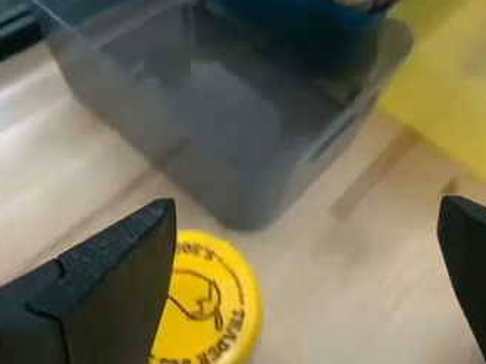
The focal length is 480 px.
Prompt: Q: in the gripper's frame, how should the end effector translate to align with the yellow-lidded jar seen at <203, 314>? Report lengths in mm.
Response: left 28 mm, then down 39 mm

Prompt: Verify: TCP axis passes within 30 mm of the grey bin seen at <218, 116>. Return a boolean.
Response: false

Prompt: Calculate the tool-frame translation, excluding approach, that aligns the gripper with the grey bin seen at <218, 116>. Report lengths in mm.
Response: left 42 mm, then down 41 mm

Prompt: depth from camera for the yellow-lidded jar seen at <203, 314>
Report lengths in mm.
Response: about 136 mm

